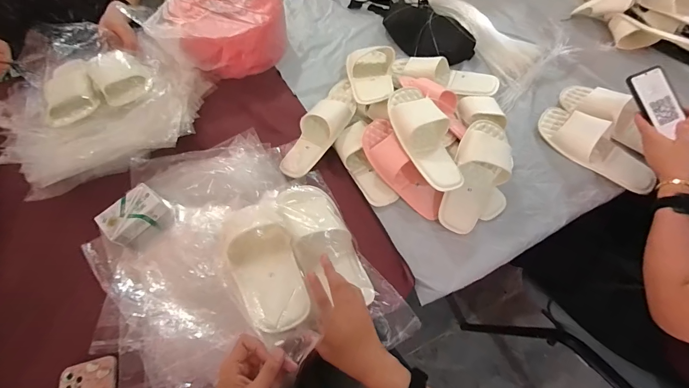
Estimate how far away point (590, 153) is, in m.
0.66
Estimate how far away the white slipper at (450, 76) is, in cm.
79.2
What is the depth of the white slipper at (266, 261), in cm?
50.3
